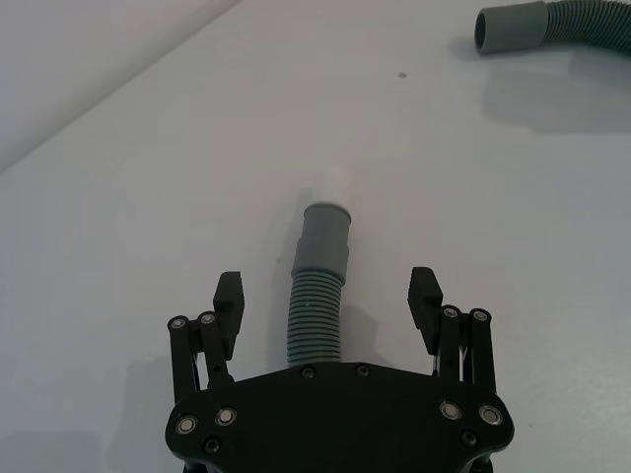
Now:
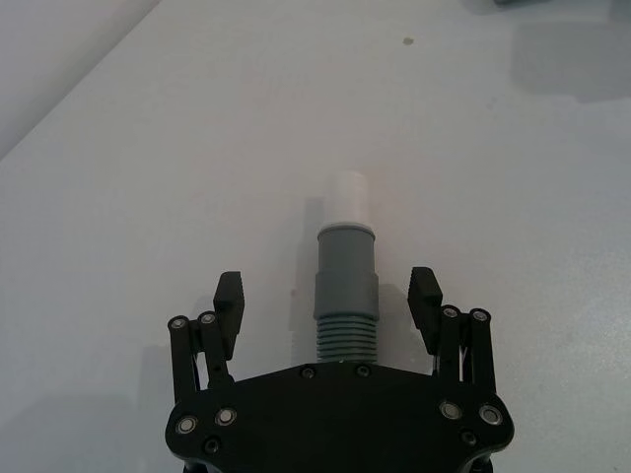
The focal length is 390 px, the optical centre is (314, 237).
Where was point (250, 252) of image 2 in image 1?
[245, 228]
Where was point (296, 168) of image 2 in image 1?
[294, 166]
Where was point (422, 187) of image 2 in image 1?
[397, 190]
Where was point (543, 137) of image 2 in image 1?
[506, 160]
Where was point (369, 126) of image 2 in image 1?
[360, 139]
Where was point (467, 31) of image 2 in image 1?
[454, 72]
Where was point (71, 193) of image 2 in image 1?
[104, 167]
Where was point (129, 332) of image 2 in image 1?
[134, 281]
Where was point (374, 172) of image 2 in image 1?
[358, 175]
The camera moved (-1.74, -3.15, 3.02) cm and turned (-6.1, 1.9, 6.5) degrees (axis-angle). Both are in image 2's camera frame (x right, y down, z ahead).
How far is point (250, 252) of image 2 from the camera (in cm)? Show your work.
Same point in image 1: (245, 228)
Lens distortion: small
Without the rotation = (245, 228) rotated by (6.1, -1.9, -6.5) degrees = (228, 195)
Shift in y = 195 - 252 = -57 px
Pixels from centre = 195 - 237 = -42 px
Depth = (focal length · move down - pixels from centre · move ahead) / shift = (390 · (-3.15) - (-42) · 3.02) / (-57) = (-1228.5 - (-126.84)) / (-57) = -1101.66 / (-57) = 19.3 cm
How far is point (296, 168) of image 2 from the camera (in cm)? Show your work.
Same point in image 1: (294, 166)
Lens distortion: small
Without the rotation = (294, 166) rotated by (6.1, -1.9, -6.5) degrees = (270, 126)
Shift in y = 126 - 168 = -42 px
Pixels from centre = 126 - 237 = -111 px
Depth = (focal length · move down - pixels from centre · move ahead) / shift = (390 · (-3.15) - (-111) · 3.02) / (-42) = (-1228.5 - (-335.22)) / (-42) = -893.28 / (-42) = 21.3 cm
